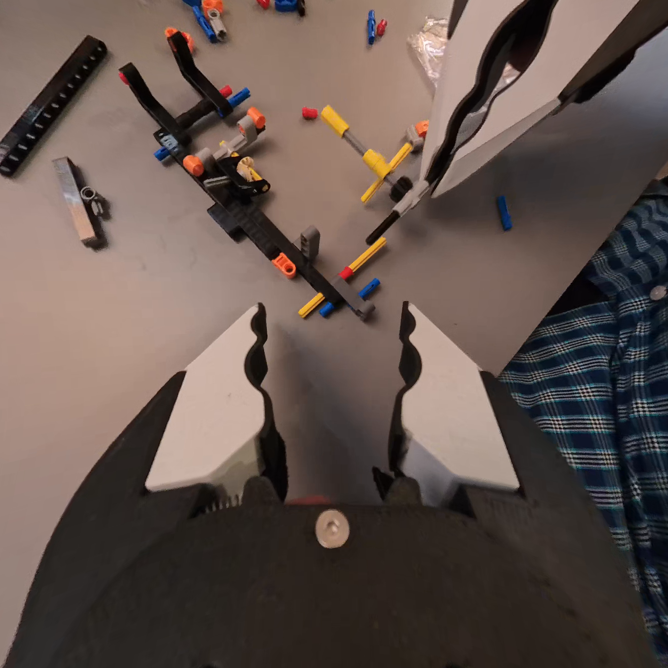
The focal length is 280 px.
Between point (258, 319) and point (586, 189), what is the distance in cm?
26.3

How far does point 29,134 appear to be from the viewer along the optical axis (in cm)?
16.1

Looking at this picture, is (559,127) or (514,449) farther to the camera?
(559,127)

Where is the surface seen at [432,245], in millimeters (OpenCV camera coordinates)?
(66, -60, 189)

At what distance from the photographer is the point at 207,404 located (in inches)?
3.06

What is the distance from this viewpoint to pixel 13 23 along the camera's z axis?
0.175m

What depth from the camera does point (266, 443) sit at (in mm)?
72

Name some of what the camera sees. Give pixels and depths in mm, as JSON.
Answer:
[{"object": "black beam", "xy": [54, 104], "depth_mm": 165}, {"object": "plastic bag", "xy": [428, 47], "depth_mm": 212}, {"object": "grey beam", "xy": [76, 200], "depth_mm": 156}]

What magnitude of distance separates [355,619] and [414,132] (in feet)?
0.786

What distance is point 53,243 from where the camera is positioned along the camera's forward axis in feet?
0.518

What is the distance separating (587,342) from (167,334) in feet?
0.928

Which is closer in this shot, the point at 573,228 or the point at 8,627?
the point at 8,627

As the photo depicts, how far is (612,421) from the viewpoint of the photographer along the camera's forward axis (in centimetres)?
17.7

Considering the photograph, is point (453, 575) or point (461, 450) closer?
point (453, 575)

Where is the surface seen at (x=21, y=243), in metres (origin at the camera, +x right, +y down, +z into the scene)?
(-0.174, -0.051, 0.156)

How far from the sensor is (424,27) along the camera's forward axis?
0.213 metres

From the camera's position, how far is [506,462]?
6.4cm

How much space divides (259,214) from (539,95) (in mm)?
146
